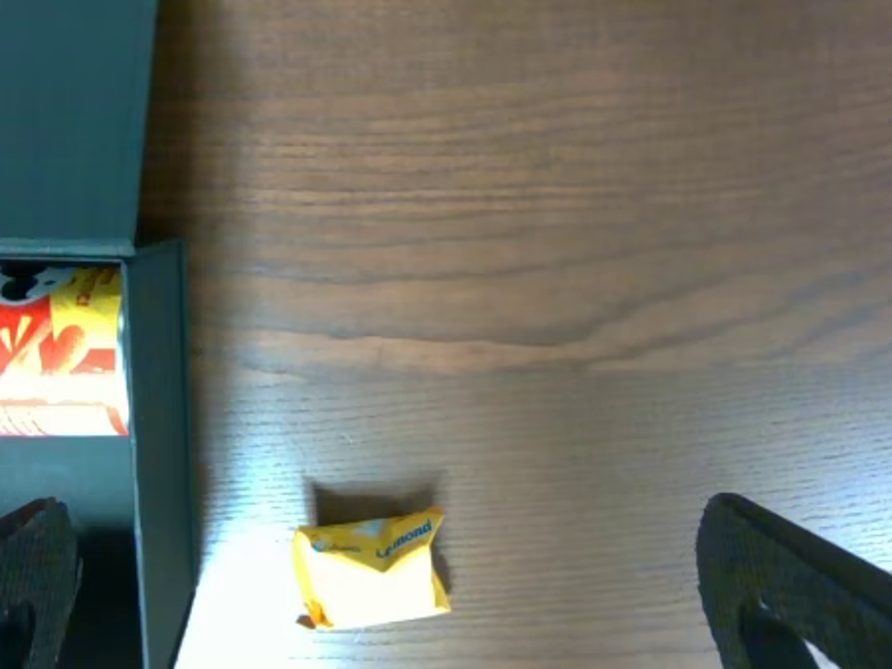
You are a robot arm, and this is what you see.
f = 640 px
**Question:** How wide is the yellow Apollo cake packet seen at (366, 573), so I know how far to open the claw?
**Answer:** around 63 millimetres

